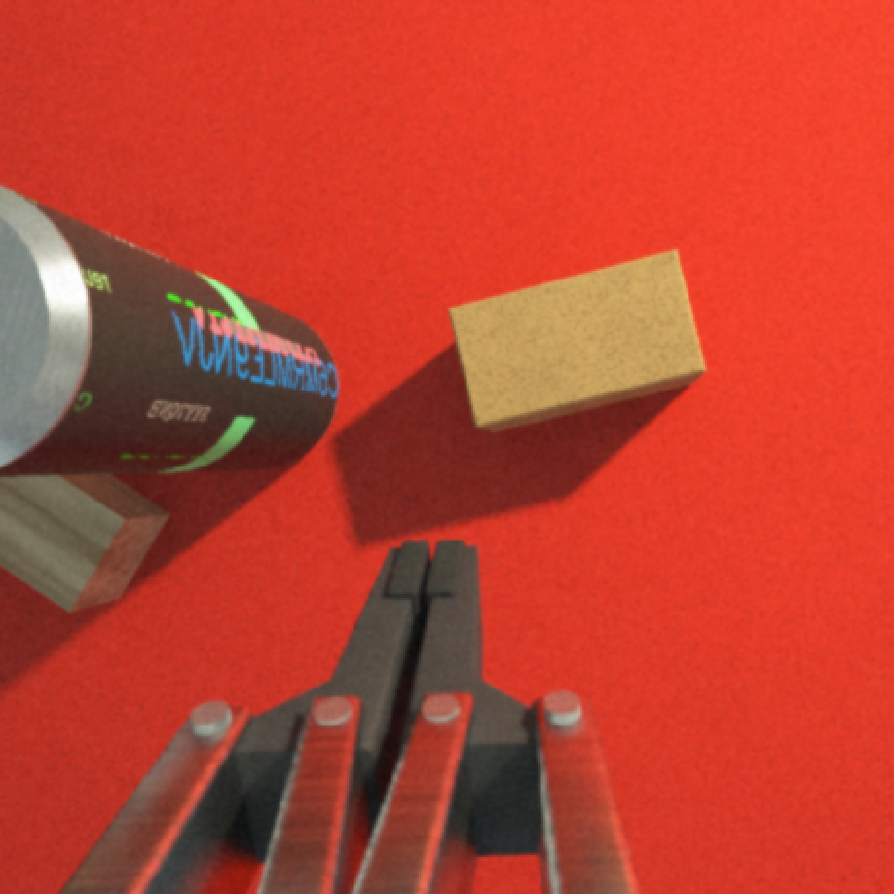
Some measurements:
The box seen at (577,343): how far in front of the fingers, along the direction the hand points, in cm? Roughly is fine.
Close to 9 centimetres.

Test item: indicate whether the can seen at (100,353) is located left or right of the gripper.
Left.

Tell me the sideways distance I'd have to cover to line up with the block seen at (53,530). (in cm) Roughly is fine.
For the block seen at (53,530): 13 centimetres to the left.

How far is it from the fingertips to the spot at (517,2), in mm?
About 208 millimetres from the spot at (517,2).

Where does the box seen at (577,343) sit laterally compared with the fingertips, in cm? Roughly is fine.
It comes to 3 centimetres to the right.

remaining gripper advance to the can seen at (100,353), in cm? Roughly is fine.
It's 1 centimetre.

